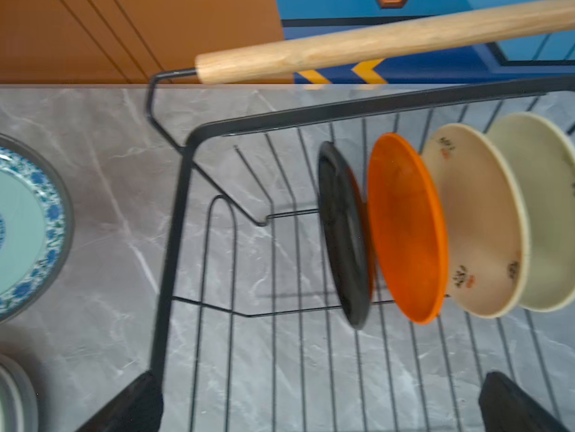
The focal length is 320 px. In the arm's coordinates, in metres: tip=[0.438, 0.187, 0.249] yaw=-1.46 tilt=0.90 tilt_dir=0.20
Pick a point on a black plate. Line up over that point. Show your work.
Black plate: at (359, 280)
Spot straight below the gripper: (351, 370)
Offset right in the image ≈ 0.013 m
Offset up in the image ≈ 0.056 m
Image right, in the arm's axes = (cos(yaw), sin(yaw)) = (cos(-1.46), sin(-1.46)) = (0.111, -0.994)
Image up, in the arm's axes = (-sin(yaw), cos(yaw)) = (0.994, 0.111)
Move = offset right × image right + offset up × image up = 0.013 × (0.111, -0.994) + 0.056 × (0.994, 0.111) = (0.057, -0.007) m
Goal = tip + move = (0.438, 0.187) + (0.057, -0.007) = (0.495, 0.180) m
Length of the move = √(0.057² + (-0.007)²) = 0.057 m
Lined up before the move (within 0.02 m)? 0.057 ≥ 0.02, so no
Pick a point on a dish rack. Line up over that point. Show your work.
Dish rack: at (306, 407)
Spot straight below the gripper: (351, 370)
Offset right in the image ≈ -0.044 m
Offset up in the image ≈ -0.029 m
Image right, in the arm's axes = (cos(yaw), sin(yaw)) = (cos(-1.46), sin(-1.46)) = (0.111, -0.994)
Image up, in the arm's axes = (-sin(yaw), cos(yaw)) = (0.994, 0.111)
Move = offset right × image right + offset up × image up = -0.044 × (0.111, -0.994) + (-0.029) × (0.994, 0.111) = (-0.034, 0.041) m
Goal = tip + move = (0.438, 0.187) + (-0.034, 0.041) = (0.404, 0.228) m
Length of the move = √((-0.034)² + 0.041²) = 0.053 m
Lined up before the move (within 0.02 m)? 0.053 ≥ 0.02, so no
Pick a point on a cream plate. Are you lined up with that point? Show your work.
Cream plate: at (538, 149)
Spot straight below the gripper: (351, 370)
Offset right in the image ≈ 0.149 m
Offset up in the image ≈ 0.138 m
Image right, in the arm's axes = (cos(yaw), sin(yaw)) = (cos(-1.46), sin(-1.46)) = (0.111, -0.994)
Image up, in the arm's axes = (-sin(yaw), cos(yaw)) = (0.994, 0.111)
Move = offset right × image right + offset up × image up = 0.149 × (0.111, -0.994) + 0.138 × (0.994, 0.111) = (0.154, -0.133) m
Goal = tip + move = (0.438, 0.187) + (0.154, -0.133) = (0.592, 0.054) m
Length of the move = √(0.154² + (-0.133)²) = 0.203 m
Lined up (within 0.02 m)? 0.203 ≥ 0.02, so no
